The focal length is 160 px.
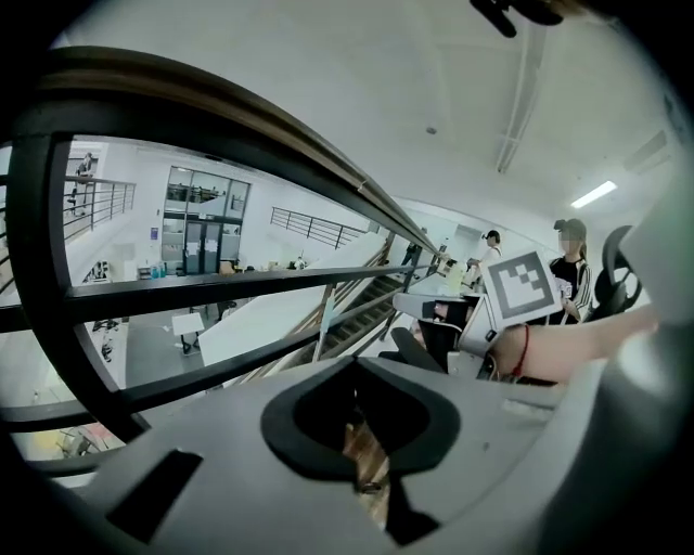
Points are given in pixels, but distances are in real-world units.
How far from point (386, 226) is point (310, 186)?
0.330 meters

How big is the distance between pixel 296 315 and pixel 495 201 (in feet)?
15.538

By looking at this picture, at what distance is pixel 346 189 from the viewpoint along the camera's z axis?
279 millimetres

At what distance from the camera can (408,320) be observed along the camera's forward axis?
1813 millimetres

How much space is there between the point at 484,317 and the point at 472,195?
432.9 cm

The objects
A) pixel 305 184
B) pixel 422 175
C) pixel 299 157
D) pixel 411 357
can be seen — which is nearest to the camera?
pixel 299 157

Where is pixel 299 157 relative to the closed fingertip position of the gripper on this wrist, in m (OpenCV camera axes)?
(-0.073, -0.208, 0.072)

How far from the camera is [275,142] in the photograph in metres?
0.148

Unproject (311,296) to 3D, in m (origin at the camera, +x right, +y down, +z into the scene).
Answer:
(-0.695, 0.371, 2.920)

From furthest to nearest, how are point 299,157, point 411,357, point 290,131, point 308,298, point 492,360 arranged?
point 308,298, point 411,357, point 299,157, point 290,131, point 492,360

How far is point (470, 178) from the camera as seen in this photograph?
9.395ft

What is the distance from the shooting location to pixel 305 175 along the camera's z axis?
20.6 centimetres

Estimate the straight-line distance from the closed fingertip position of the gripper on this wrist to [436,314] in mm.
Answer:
110

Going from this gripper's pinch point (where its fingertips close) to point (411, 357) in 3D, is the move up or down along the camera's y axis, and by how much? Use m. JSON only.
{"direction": "down", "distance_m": 0.184}

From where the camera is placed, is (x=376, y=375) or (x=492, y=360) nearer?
(x=376, y=375)

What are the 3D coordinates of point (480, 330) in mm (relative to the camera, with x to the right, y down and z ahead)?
(118, 49, 121)

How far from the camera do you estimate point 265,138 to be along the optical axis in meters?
0.136

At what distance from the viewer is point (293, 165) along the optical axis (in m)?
0.184

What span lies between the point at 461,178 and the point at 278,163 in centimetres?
435.8

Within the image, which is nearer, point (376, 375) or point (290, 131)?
point (376, 375)

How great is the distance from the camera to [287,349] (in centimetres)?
35.3

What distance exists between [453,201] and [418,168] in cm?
115.7

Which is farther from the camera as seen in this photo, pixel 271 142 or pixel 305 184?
pixel 305 184

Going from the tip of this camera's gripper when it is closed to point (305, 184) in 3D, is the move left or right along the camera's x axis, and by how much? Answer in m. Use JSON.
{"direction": "left", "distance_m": 0.074}

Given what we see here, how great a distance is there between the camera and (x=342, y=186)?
0.269 m

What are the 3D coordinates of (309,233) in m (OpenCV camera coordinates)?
(-1.484, -1.570, 5.822)

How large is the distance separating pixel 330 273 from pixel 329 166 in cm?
21.6
